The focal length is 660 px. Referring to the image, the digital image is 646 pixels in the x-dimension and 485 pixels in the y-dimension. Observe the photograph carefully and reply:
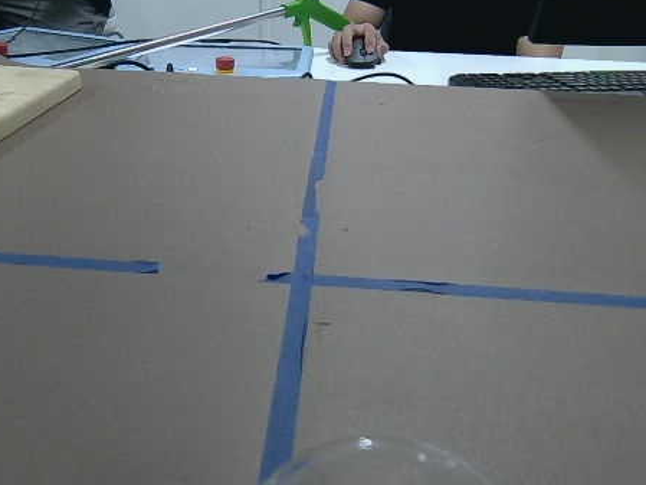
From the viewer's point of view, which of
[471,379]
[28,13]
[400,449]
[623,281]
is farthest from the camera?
[28,13]

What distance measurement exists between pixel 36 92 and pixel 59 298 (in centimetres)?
30.0

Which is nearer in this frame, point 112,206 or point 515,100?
point 112,206

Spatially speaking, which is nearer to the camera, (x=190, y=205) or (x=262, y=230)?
(x=262, y=230)

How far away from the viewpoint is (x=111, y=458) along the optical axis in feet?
0.72

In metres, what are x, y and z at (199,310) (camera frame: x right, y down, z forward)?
(-0.057, 0.031, 0.301)

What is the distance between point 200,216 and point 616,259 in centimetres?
23.2

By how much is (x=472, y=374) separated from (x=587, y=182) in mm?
251

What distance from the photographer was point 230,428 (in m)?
0.23

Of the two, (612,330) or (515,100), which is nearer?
(612,330)

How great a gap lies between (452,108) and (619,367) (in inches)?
14.91

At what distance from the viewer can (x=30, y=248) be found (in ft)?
1.12

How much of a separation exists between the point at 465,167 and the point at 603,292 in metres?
0.17

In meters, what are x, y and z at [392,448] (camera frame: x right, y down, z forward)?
(0.024, 0.071, 0.232)

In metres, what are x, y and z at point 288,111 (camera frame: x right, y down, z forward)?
(-0.031, -0.115, 0.585)

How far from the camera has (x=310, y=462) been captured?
0.22 meters

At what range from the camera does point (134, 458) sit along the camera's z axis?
0.22 m

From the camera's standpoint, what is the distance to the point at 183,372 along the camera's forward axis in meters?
0.26

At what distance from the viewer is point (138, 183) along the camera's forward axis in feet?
1.40

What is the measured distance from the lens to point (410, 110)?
60.8 centimetres

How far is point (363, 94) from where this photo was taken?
0.64 metres

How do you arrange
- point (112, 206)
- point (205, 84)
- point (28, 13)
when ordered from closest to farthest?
point (112, 206) < point (205, 84) < point (28, 13)

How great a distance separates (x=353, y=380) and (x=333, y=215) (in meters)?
0.15
